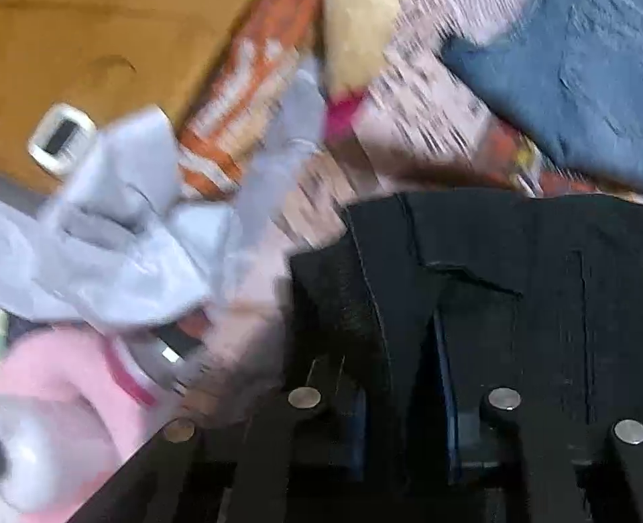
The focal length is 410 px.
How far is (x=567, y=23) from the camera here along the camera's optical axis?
0.27 metres

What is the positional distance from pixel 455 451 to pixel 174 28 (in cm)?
32.6

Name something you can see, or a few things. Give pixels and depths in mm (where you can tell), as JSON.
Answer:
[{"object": "wooden board", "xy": [123, 5], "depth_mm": 276}, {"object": "pink garment", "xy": [69, 388]}]

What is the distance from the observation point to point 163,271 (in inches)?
9.63

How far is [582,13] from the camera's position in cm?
27.0

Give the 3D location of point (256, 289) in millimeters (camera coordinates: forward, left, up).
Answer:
(195, 31, -13)

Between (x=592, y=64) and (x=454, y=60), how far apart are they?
14.5 centimetres

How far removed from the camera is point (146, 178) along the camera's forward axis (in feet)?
0.76

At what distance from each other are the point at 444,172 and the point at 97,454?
0.28m

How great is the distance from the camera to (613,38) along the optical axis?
10.44 inches

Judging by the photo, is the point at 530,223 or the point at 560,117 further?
the point at 560,117

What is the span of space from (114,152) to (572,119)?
0.980 feet

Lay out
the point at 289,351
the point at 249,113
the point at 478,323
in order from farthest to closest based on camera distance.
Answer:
the point at 249,113
the point at 289,351
the point at 478,323

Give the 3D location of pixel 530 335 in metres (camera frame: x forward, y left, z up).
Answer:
(0.131, -0.072, -0.028)

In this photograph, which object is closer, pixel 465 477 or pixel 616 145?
pixel 465 477

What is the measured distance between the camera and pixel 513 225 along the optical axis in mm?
144

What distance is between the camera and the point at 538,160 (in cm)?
23.3

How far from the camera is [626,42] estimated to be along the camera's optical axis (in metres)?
0.26
